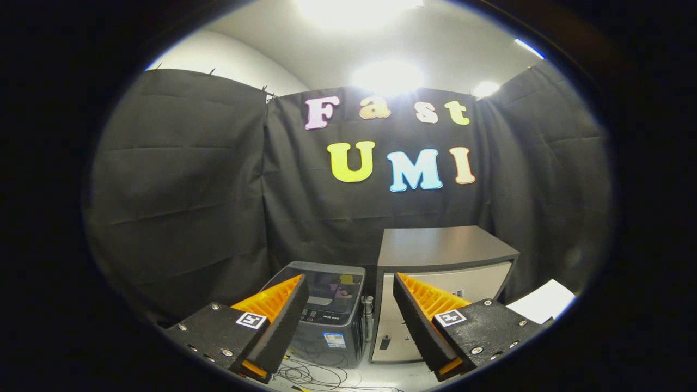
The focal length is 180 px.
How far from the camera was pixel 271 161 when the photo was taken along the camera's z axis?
95.8cm

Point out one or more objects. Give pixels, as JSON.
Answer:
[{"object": "small grey washing machine", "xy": [329, 316]}, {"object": "white sheet", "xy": [545, 302]}, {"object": "grey cabinet", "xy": [444, 256]}]

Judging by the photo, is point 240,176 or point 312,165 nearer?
point 240,176

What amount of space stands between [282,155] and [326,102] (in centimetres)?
51.0

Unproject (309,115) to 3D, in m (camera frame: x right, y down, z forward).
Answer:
(-0.281, -0.650, 1.000)

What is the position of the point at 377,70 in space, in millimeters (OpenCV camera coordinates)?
(222, -1377, 1159)

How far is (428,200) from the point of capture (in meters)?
1.001

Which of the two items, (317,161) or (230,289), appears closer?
(230,289)

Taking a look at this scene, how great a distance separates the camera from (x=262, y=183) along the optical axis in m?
0.958

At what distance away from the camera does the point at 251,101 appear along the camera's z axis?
30.90 inches

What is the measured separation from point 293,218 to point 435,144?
3.407 ft

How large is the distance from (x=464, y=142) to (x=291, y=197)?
1.210m

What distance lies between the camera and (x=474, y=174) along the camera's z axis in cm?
97.6

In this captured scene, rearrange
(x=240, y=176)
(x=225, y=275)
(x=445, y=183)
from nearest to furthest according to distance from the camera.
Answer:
(x=225, y=275) → (x=240, y=176) → (x=445, y=183)

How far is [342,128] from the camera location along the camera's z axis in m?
1.034

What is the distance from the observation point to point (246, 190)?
2.864 feet

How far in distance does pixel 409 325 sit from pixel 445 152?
117.2cm

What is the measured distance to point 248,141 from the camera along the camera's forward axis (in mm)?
846
